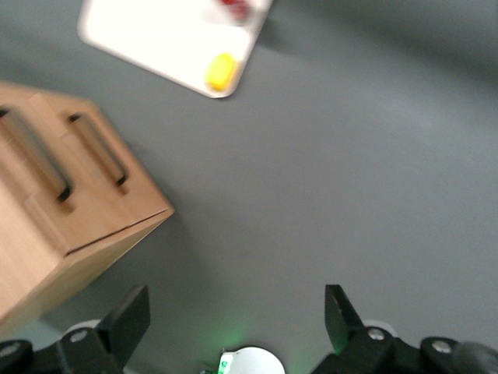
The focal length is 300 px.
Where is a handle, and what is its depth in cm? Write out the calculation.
Location: (14, 125)
Edge pixels: (28, 157), (43, 145)
Size in the image = √((43 − 28)² + (157 − 145)²) = 19 px
True size ≈ 2.8 cm
Distance from the camera = focal length × true size ÷ size in the image = 300 × 2.8 ÷ 19 = 44.2 cm
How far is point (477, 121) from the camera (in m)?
0.566
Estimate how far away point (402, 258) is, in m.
0.633
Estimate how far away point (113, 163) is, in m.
0.612
